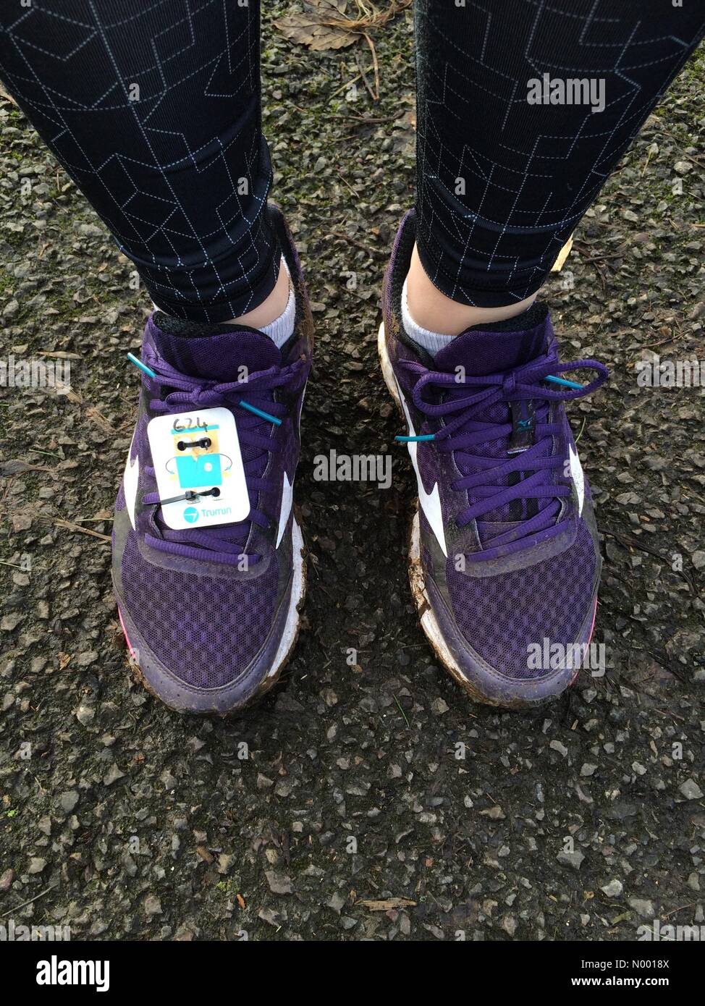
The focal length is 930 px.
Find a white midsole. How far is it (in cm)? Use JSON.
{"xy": [413, 542], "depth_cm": 51.0}
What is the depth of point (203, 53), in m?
0.325
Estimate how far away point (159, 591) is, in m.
0.460
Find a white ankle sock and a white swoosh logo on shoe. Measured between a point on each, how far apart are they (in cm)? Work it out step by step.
White ankle sock: at (284, 318), depth: about 46.9 cm
White swoosh logo on shoe: at (423, 495), depth: about 49.6 cm
Gap across the image: about 11.4 cm
Depth gap = 49.6 - 46.9 = 2.7 cm
Distance = sqrt(gap across the image^2 + depth gap^2) = sqrt(11.4^2 + 2.7^2) = 11.7 cm
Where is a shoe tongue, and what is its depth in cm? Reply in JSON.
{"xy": [483, 364], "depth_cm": 45.2}
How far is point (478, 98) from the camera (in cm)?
33.5
